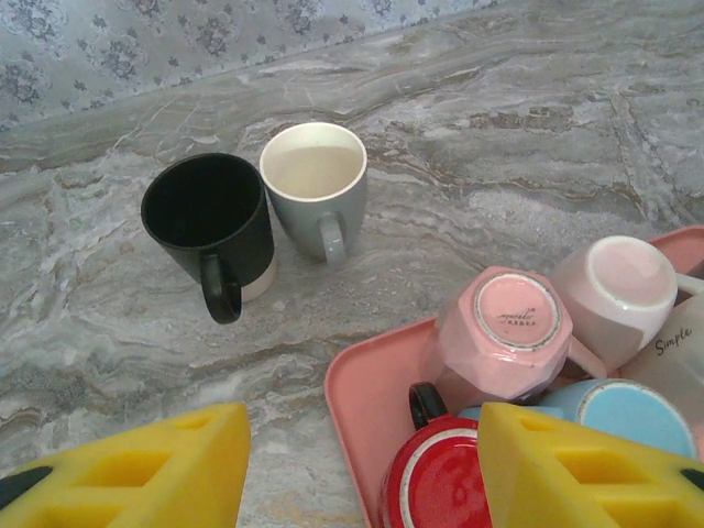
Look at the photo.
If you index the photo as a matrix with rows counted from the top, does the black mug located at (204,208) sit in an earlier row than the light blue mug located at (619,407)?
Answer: yes
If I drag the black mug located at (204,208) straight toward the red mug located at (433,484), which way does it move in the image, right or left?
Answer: right
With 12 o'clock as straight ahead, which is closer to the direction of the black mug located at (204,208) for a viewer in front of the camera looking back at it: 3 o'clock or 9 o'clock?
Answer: 3 o'clock
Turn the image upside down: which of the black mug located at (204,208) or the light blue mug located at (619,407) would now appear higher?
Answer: the light blue mug
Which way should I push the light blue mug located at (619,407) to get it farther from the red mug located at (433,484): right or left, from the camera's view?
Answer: right
